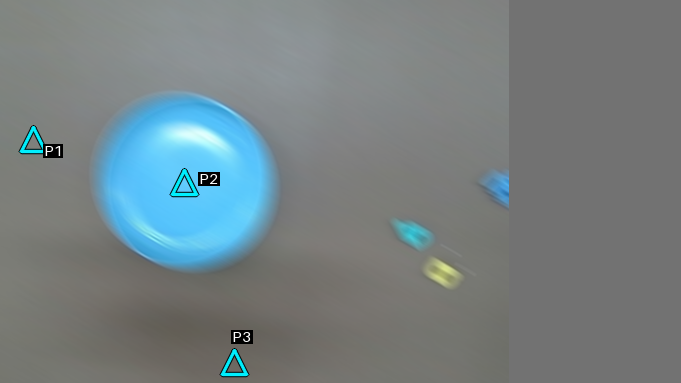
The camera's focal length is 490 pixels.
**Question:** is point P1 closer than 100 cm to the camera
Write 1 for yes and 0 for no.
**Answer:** 1

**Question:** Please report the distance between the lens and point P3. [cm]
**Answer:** 60.5

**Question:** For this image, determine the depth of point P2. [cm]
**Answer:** 57.4

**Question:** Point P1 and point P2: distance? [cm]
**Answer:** 18.7

